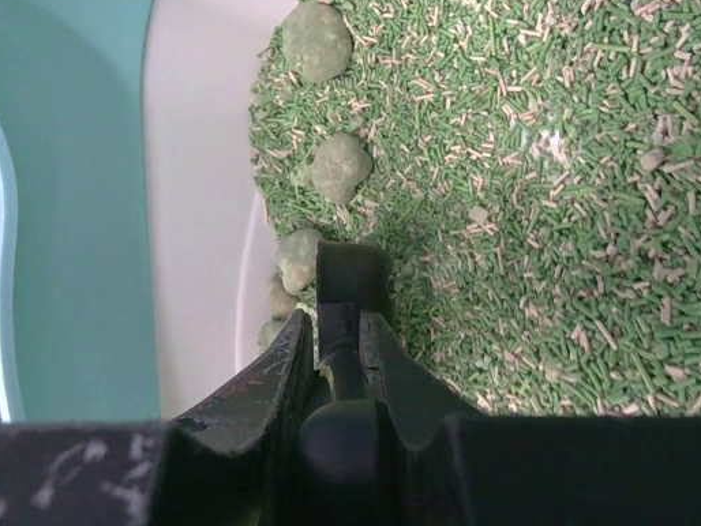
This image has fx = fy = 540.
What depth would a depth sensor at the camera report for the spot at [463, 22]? 20.4 centimetres
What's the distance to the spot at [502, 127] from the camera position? 20.0 centimetres
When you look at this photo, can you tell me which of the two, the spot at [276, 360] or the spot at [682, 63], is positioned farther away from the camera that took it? The spot at [682, 63]
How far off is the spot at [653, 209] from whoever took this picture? 15.4 centimetres
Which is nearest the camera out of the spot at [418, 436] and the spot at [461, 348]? The spot at [418, 436]
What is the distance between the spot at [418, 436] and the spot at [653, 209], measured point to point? 12.4 centimetres
